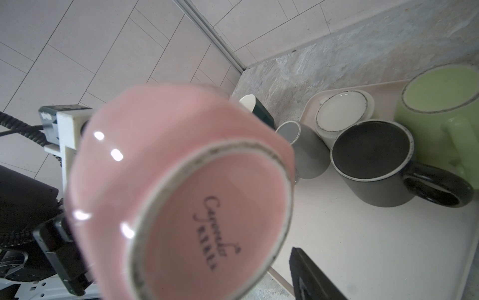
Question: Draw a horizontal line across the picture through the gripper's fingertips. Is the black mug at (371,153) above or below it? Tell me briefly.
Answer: In the picture, the black mug at (371,153) is above the gripper's fingertips.

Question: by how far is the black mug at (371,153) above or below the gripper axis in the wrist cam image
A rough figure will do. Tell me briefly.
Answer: That's 7 mm up, gripper frame.

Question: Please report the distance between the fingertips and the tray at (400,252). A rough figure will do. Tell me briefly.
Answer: 257 mm in a straight line.

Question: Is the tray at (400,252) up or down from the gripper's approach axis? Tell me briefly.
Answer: The gripper should go down.

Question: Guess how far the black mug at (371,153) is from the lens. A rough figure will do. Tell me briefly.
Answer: Its depth is about 198 mm.

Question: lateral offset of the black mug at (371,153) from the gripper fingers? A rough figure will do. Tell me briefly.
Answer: 169 mm to the right, roughly.

